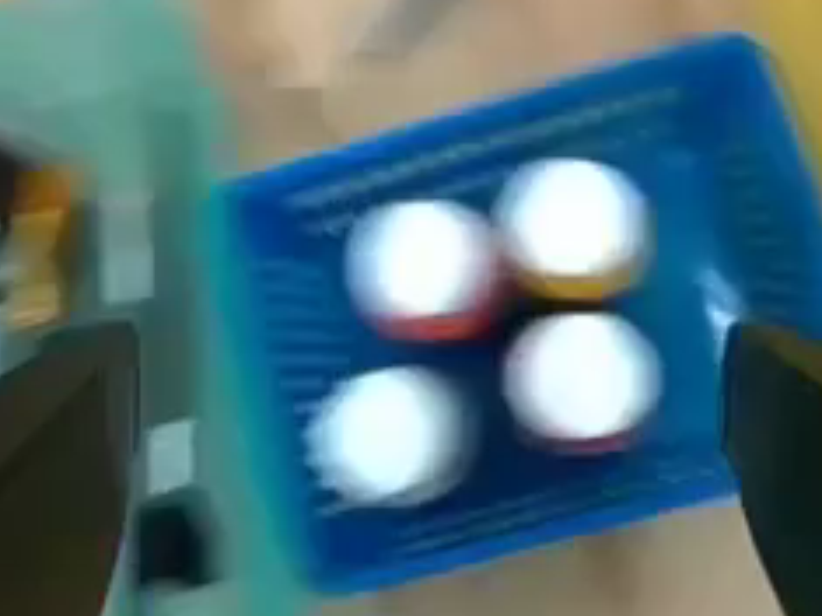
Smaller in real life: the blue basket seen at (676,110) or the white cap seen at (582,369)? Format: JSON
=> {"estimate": "white cap"}
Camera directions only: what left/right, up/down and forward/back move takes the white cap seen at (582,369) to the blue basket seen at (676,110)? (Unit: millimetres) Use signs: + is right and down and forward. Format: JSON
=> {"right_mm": 47, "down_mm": -60, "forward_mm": 87}
